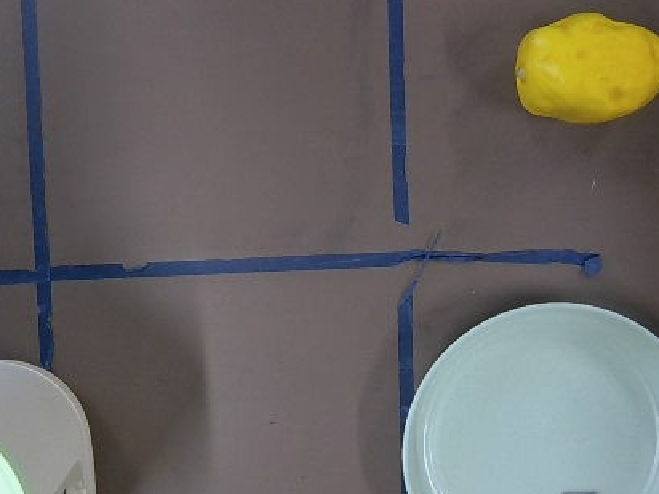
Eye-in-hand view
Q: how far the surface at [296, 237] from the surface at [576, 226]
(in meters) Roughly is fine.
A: 0.19 meters.
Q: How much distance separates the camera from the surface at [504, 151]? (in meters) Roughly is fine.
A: 0.50 meters.
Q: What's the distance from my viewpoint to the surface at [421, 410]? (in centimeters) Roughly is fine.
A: 50 centimeters.
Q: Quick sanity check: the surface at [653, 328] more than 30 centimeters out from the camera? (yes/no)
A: Yes.
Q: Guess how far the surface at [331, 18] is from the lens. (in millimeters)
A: 488 millimeters.
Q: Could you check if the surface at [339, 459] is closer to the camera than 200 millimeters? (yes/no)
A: No.
